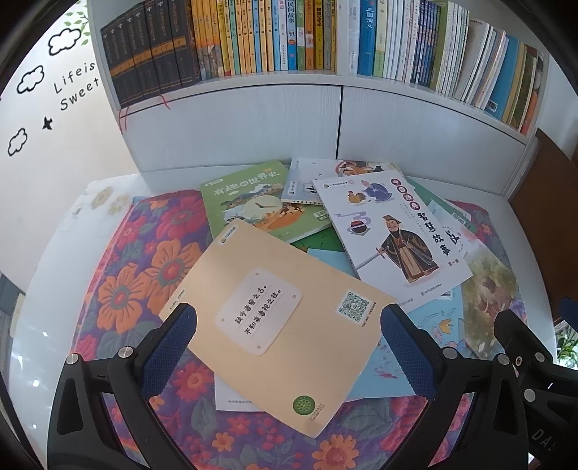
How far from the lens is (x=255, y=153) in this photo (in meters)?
0.420

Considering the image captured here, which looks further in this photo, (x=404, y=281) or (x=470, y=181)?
(x=470, y=181)

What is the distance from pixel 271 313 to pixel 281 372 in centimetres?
6.3

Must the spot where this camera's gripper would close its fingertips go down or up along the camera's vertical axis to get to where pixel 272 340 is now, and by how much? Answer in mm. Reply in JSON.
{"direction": "down", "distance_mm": 63}

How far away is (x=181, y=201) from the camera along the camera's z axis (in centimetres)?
37.0

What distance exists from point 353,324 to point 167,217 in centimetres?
33.1

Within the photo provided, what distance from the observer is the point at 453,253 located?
25.0 centimetres

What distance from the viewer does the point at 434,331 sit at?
0.206m

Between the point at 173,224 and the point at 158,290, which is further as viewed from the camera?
the point at 173,224

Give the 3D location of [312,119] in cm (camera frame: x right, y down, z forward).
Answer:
(4.5, -21.8, 35.1)

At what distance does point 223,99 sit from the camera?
1.071ft

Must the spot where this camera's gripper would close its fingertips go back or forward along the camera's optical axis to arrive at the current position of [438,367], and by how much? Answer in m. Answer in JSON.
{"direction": "back", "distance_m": 0.077}

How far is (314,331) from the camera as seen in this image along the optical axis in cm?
20.6

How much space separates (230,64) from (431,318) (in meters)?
0.513

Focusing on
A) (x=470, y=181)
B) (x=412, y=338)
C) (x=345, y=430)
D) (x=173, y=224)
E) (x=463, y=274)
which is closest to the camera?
(x=412, y=338)

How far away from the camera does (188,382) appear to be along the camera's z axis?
0.631ft

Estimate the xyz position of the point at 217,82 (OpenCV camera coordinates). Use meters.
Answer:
(-0.121, -0.276, 0.299)

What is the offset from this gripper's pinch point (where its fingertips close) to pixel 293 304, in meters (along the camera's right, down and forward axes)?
(0.007, 0.030, 0.093)

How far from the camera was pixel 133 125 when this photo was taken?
1.160 feet

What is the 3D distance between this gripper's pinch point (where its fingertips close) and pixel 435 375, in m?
0.093

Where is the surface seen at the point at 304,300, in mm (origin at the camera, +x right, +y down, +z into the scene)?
(18, 60, 224)

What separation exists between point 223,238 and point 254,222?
2.02 inches

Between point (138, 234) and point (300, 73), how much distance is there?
0.388 m

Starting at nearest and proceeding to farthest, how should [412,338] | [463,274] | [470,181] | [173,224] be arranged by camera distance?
[412,338] < [463,274] < [173,224] < [470,181]

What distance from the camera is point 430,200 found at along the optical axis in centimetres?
32.4

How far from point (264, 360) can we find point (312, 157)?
0.368m

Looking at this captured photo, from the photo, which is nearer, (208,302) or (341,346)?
(341,346)
